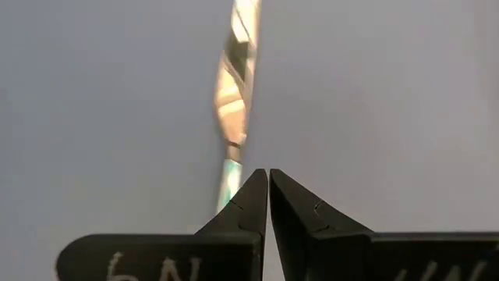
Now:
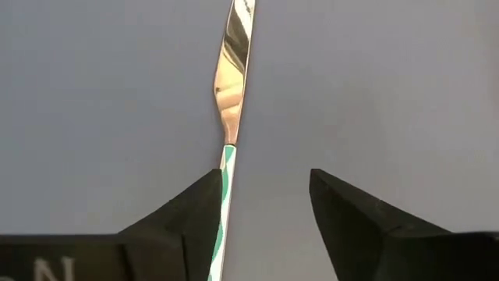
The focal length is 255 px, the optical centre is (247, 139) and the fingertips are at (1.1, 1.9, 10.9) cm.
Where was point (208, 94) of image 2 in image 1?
[209, 101]
